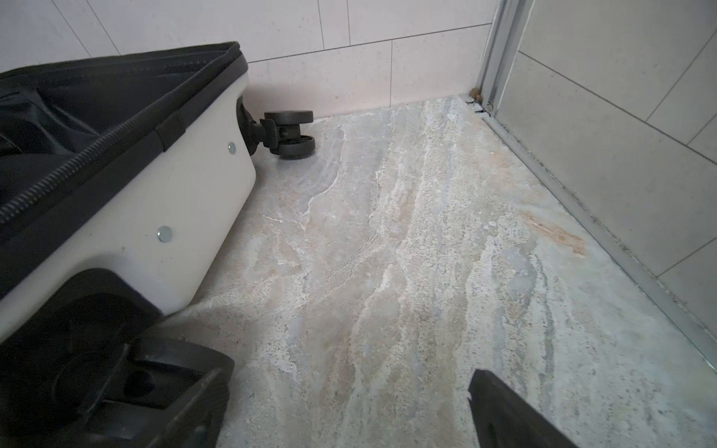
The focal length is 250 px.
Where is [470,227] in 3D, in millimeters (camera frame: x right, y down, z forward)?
(111, -5, 231)

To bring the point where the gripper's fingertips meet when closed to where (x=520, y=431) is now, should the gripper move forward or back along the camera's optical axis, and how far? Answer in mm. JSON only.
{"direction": "back", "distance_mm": 29}

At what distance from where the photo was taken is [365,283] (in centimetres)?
20.5

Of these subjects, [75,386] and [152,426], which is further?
[75,386]

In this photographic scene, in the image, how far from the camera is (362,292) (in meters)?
0.200

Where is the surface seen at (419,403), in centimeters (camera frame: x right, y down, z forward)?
(4.2, 9.5, 15.1)

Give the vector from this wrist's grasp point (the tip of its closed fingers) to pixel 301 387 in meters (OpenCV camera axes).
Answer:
(-0.032, 0.042, 0.068)

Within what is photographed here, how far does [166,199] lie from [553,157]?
42.2 cm

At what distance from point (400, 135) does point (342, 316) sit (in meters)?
0.244

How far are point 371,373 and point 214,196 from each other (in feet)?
0.581

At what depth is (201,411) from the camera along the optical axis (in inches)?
3.03

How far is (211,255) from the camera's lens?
20.9cm

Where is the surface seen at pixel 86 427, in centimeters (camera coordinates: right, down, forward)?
(-12.2, 8.3, 11.5)

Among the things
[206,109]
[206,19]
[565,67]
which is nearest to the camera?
[206,109]

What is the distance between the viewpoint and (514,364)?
159mm

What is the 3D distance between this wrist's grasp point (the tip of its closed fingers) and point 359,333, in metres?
0.087

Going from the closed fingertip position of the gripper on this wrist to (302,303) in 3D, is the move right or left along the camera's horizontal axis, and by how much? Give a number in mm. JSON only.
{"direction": "left", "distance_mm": 38}

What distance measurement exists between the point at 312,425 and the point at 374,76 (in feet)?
1.358

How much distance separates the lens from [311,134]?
0.358 meters

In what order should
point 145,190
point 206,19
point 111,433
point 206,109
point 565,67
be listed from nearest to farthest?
point 111,433
point 145,190
point 206,109
point 565,67
point 206,19

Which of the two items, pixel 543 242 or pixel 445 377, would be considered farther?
pixel 543 242

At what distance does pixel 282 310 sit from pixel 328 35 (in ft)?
1.138

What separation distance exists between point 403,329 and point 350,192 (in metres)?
0.147

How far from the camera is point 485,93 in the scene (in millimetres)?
402

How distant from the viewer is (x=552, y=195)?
24.5cm

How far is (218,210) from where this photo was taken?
0.709 ft

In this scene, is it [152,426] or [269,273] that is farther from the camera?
[269,273]
